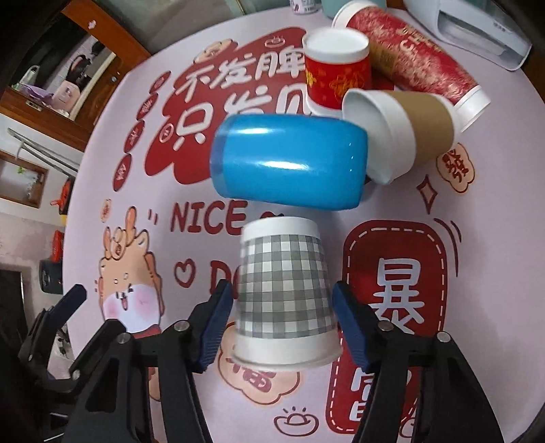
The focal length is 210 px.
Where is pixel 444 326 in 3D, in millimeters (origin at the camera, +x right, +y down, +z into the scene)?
(140, 80, 127)

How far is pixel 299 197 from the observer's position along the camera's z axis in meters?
0.135

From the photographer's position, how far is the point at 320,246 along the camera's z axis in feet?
0.427

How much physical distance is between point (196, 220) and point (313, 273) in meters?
0.138

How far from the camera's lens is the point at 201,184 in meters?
0.203

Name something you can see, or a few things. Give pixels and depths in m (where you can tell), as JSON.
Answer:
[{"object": "tall red-gold cup", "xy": [409, 55]}, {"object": "brown sleeve", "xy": [430, 126], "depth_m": 0.101}, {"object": "blue cup", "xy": [290, 164], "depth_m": 0.122}, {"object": "red cup", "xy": [336, 68], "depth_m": 0.117}, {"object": "grey-checked paper cup", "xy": [284, 293], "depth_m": 0.106}]

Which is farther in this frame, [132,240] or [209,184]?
[132,240]

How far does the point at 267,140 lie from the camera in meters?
0.122

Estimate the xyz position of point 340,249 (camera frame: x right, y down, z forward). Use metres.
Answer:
(0.046, 0.013, 0.160)

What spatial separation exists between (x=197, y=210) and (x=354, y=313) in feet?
0.572

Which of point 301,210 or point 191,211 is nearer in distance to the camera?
point 301,210

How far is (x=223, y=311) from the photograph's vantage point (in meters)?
0.100

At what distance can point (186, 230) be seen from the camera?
0.200 m

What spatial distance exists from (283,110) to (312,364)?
22.1cm

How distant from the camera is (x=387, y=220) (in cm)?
15.4

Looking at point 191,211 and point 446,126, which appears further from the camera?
point 191,211

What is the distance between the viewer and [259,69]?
0.213 m

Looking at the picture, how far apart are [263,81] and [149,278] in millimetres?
274
